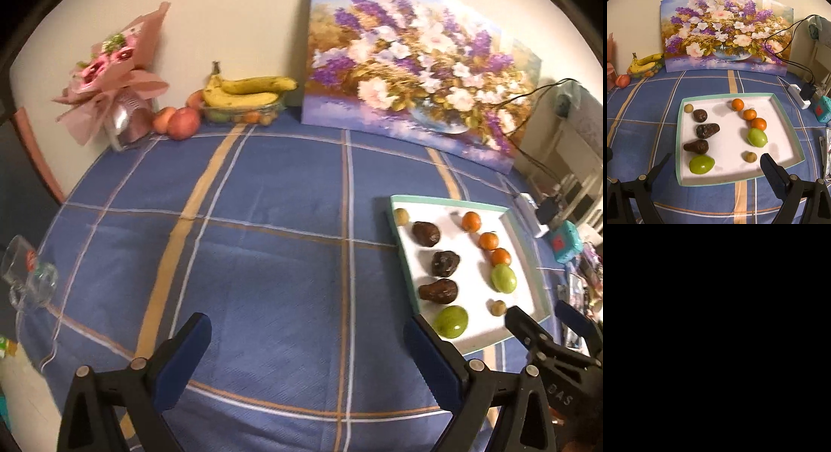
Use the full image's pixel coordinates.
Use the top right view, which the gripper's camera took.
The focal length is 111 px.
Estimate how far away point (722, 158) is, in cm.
23.5
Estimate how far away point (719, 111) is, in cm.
31.2
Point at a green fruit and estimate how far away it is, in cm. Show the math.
Pixel: (702, 164)
Edge pixels: (688, 164), (714, 164)
Size in the image = 714 - 688 = 26 px
Physical size ~ 5.1 cm
Depth = focal length * physical size / size in the image = 111 * 5.1 / 26 = 21.8 cm
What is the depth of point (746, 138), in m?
0.263
